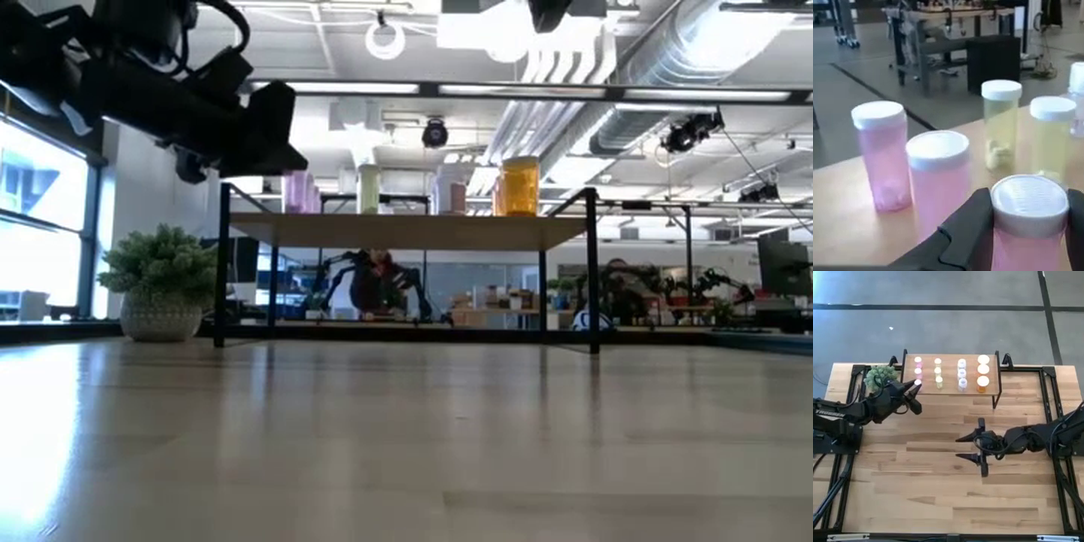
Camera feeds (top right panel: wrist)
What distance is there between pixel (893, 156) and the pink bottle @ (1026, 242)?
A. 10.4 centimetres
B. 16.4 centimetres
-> A
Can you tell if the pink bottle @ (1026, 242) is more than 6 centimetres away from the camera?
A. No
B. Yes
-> B
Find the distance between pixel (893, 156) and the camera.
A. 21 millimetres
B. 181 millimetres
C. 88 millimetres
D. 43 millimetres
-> B
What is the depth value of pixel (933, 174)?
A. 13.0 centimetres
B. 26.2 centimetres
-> A
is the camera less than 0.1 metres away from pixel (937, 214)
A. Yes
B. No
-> B
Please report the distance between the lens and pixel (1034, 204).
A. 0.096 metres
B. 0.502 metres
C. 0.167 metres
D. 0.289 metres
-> A
